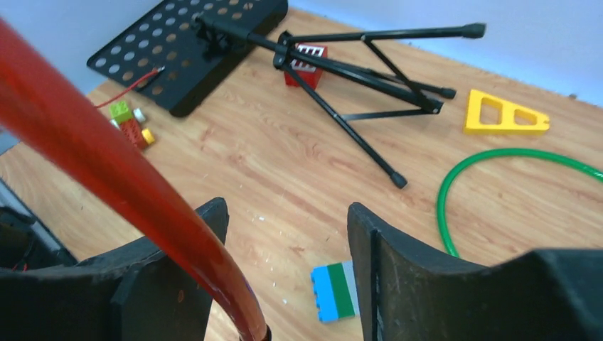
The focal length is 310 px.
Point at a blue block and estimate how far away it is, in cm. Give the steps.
Pixel: (321, 278)
Edges: (318, 267), (329, 321)
Size in pixels = sqrt((329 - 318)**2 + (321 - 267)**2) = 55 px
Real size ~ 6.4 cm
Depth = focal length * real size / size in pixels = 310 * 6.4 / 55 = 36.1 cm
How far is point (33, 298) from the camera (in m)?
0.045
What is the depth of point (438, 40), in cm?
63.5
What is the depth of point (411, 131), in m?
0.533
